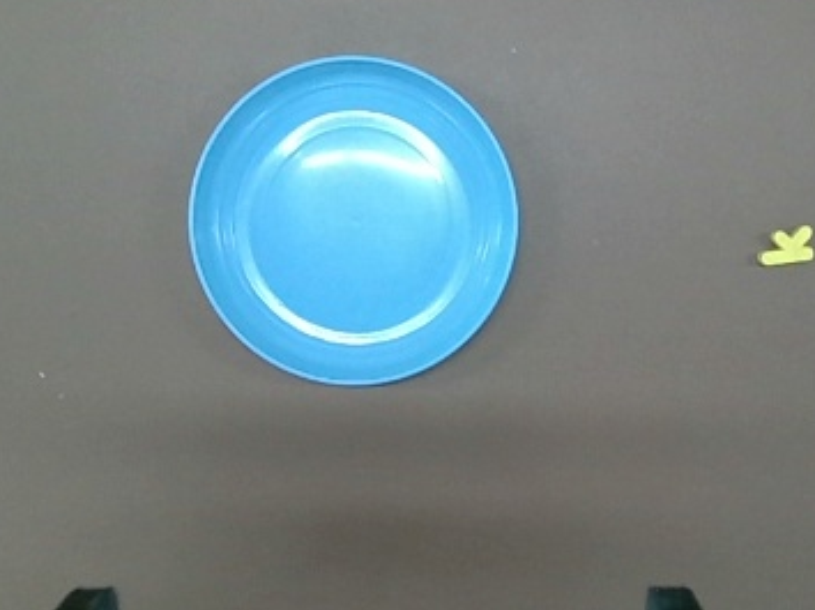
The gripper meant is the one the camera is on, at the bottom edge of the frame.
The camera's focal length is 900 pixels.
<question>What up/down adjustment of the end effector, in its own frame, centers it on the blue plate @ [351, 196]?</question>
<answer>up: 0.073 meters</answer>
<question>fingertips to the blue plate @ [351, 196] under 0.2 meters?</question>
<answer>no</answer>
